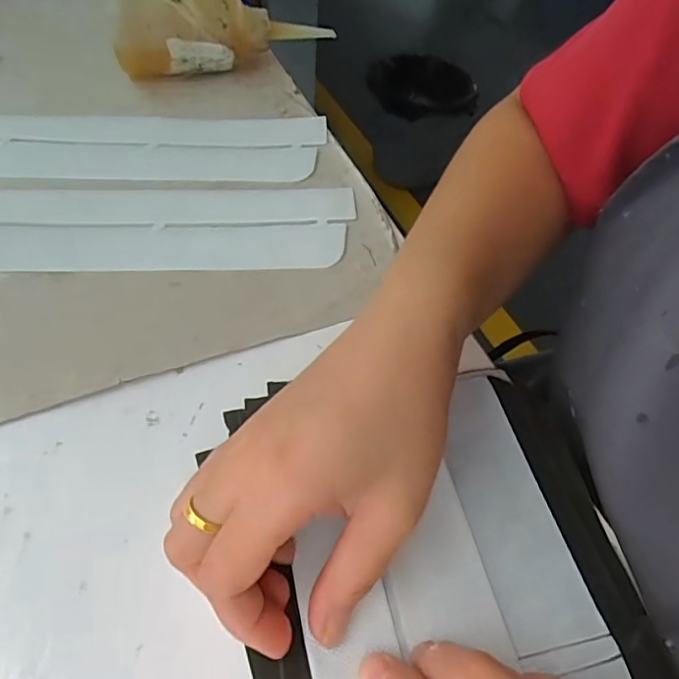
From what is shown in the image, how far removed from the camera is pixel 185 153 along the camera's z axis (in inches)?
15.18

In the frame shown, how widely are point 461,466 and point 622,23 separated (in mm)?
200

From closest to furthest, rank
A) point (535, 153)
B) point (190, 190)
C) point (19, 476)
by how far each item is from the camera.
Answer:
point (19, 476)
point (535, 153)
point (190, 190)

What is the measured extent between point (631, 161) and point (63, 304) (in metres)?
0.283

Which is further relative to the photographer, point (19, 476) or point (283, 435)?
point (19, 476)

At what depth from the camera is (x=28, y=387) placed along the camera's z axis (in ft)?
0.867

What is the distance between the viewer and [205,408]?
265 mm

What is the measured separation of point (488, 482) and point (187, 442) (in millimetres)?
131

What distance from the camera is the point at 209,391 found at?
10.60 inches

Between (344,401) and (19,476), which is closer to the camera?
(344,401)

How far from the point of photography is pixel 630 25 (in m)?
0.232

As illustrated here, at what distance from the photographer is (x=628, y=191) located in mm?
234

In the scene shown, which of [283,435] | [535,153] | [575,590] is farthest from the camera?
[535,153]

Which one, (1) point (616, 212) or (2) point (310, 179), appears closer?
(1) point (616, 212)

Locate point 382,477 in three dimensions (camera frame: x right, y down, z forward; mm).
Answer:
(14, 45, 186)

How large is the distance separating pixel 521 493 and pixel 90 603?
0.172 meters

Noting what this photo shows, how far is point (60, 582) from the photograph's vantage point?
217mm

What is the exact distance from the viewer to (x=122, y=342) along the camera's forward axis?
28.2 cm

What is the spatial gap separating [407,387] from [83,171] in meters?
0.285

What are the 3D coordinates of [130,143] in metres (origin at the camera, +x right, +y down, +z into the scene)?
(-0.141, -0.133, 0.387)

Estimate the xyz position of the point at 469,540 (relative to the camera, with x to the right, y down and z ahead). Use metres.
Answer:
(0.052, 0.080, 0.226)

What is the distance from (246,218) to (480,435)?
0.626ft

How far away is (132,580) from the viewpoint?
0.218 m
